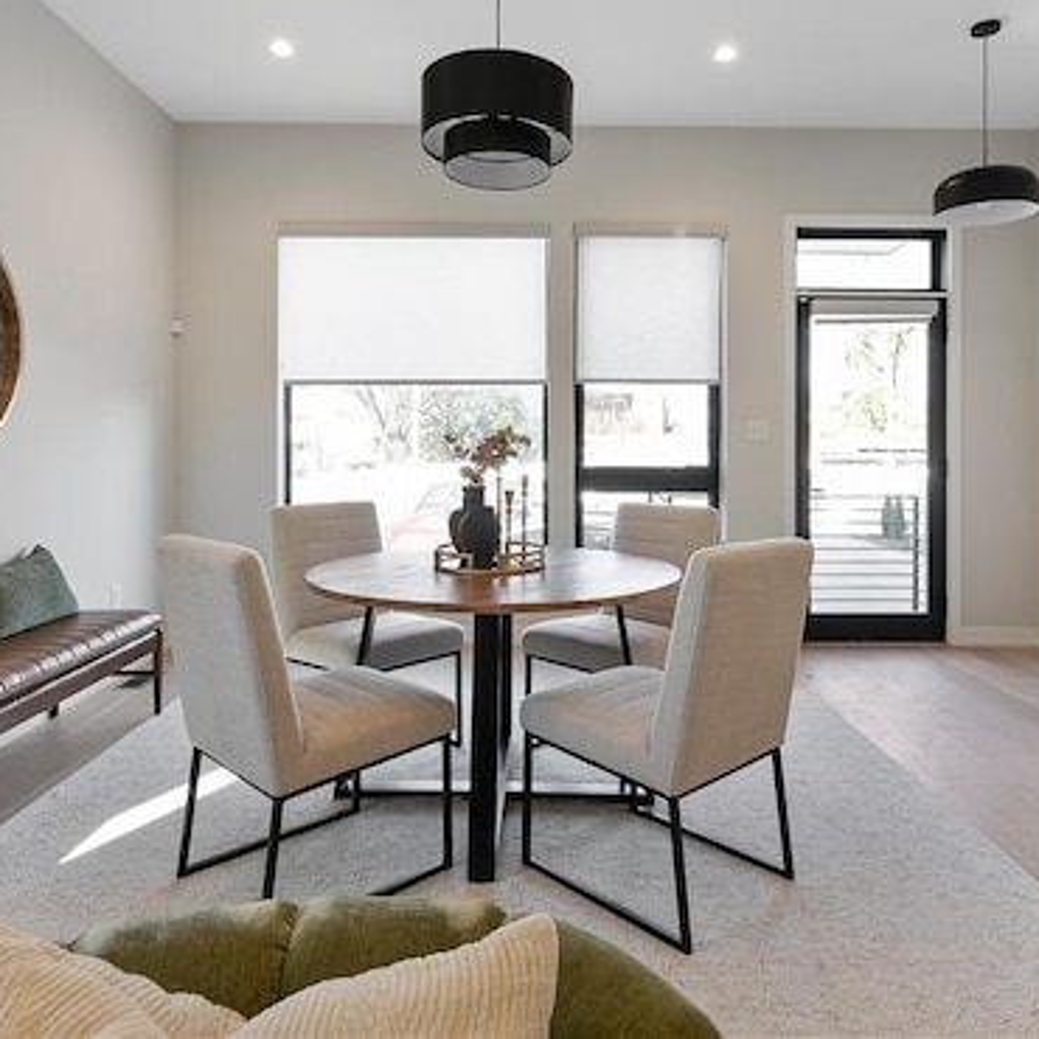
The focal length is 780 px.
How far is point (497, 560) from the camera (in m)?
2.56
